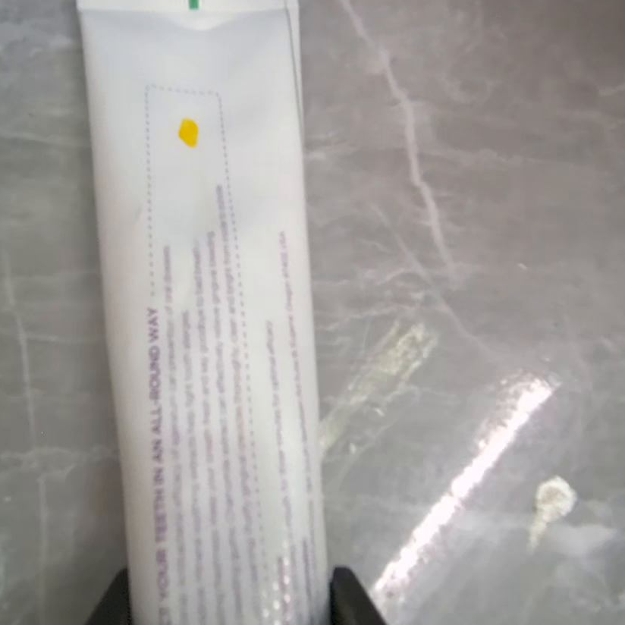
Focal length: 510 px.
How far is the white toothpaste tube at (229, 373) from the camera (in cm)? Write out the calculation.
Physical size ≈ 3.8 cm
Edges: (112, 380), (316, 368)
Apparent size = sqrt((316 - 112)^2 + (380 - 368)^2) = 204 px
Distance = focal length * physical size / apparent size = 510 * 3.8 / 204 = 9.5 cm
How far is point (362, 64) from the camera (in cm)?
11.9
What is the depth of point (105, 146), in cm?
10.2
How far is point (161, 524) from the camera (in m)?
0.086
